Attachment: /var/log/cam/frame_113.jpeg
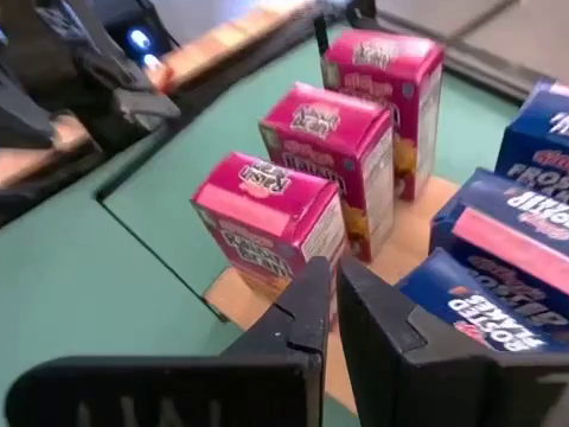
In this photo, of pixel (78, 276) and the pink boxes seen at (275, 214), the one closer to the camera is the pink boxes seen at (275, 214).
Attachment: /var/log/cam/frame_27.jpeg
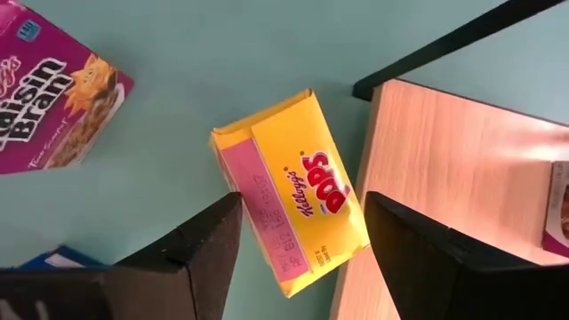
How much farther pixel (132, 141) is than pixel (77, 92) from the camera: 6.3 cm.
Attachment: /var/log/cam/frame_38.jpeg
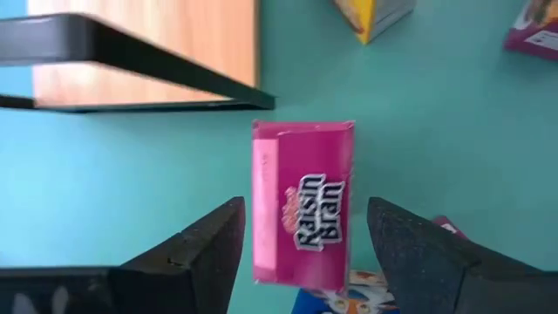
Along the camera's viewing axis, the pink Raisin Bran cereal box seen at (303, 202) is 10.9 cm out.
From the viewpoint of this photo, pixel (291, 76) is 22.4 cm away.
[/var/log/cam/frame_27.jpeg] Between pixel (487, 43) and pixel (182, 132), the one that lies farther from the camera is pixel (487, 43).
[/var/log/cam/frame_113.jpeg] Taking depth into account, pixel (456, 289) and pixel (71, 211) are 46.8 cm apart.
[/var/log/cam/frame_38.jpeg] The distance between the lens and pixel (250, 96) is 17.5 cm.
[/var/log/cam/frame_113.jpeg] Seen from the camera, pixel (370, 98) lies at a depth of 25.9 cm.
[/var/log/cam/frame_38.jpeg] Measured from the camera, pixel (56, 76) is 22.2 cm away.
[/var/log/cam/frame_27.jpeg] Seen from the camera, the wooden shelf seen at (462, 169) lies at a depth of 21.6 cm.
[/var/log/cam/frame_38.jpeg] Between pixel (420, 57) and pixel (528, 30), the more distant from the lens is pixel (420, 57).
